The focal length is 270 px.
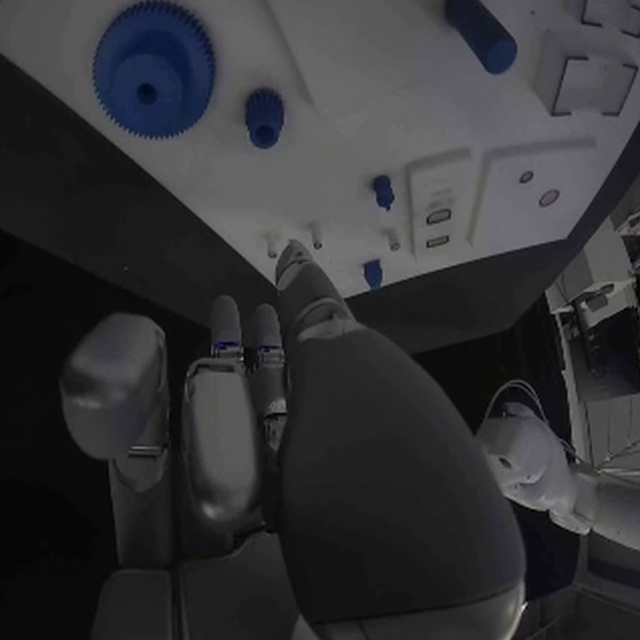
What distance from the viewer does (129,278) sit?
0.250 meters

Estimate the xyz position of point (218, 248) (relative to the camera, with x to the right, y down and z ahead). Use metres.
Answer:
(-0.096, -0.056, 0.246)

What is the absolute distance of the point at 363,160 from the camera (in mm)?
186

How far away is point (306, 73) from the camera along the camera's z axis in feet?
0.383

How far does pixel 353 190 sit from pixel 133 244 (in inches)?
7.75

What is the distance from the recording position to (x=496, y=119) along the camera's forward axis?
15.3cm

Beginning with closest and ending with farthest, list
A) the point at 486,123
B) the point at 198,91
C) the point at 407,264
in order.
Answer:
the point at 198,91
the point at 486,123
the point at 407,264

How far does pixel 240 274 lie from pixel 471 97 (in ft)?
0.819

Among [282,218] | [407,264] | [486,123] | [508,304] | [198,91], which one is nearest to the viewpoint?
[198,91]

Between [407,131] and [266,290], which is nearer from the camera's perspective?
[407,131]

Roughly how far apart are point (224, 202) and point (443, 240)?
0.213m

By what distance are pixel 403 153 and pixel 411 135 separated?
0.047 ft

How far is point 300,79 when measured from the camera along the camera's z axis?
133 millimetres

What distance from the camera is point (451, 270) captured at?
1.126 ft

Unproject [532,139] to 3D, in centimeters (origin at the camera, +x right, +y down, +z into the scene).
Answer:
(16.6, -12.2, 16.2)

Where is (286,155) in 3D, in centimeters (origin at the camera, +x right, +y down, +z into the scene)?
(-2.2, -9.1, 17.5)

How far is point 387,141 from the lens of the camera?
0.570ft

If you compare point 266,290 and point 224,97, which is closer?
point 224,97

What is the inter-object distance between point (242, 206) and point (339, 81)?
0.366 feet

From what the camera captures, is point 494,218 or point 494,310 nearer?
point 494,218

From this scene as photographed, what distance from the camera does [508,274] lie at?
14.39 inches

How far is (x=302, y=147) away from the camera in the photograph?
0.564ft

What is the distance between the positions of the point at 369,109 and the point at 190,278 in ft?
0.731
